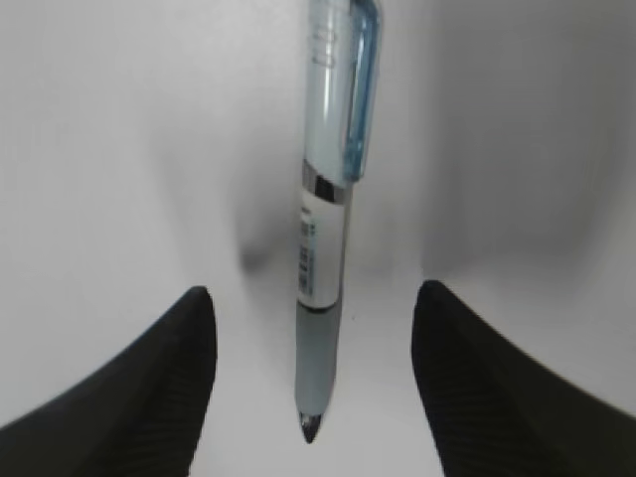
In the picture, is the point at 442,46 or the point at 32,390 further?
the point at 32,390

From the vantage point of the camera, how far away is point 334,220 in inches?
4.87

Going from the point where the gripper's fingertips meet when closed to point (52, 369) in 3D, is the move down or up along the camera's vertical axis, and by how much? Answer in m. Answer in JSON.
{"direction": "down", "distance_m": 0.023}

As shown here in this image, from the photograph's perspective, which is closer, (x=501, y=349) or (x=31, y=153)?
(x=501, y=349)

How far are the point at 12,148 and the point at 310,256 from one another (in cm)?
8.3

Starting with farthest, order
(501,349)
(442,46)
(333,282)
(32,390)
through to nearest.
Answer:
(32,390), (333,282), (442,46), (501,349)

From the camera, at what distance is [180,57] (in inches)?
4.56

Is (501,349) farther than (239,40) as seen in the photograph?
No

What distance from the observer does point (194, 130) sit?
0.124 m

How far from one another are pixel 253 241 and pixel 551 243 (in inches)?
3.17

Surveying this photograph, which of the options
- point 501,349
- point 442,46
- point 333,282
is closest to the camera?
point 501,349

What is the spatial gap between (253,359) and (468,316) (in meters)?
0.079

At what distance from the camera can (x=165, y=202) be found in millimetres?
133

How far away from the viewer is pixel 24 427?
6.6cm

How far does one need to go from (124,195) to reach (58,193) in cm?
1.8

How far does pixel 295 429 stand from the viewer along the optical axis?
16.7 centimetres

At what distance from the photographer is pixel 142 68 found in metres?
0.118

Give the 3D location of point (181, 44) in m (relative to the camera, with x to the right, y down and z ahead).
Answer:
(-0.032, -0.041, 0.115)

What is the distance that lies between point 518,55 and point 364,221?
0.178 ft

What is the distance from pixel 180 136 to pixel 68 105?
0.028m

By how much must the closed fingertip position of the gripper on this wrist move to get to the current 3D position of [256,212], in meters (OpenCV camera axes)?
(-0.016, -0.028, 0.011)

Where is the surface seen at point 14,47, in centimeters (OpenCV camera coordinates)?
(-7.3, -4.1, 11.7)

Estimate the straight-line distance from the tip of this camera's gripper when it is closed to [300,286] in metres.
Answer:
0.015

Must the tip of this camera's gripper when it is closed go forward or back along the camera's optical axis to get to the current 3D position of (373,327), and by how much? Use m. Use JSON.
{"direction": "forward", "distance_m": 0.026}

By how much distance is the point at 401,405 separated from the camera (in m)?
0.160

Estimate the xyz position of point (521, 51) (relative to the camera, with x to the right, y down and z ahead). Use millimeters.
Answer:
(45, -38, 111)

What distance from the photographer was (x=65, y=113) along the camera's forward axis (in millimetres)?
124
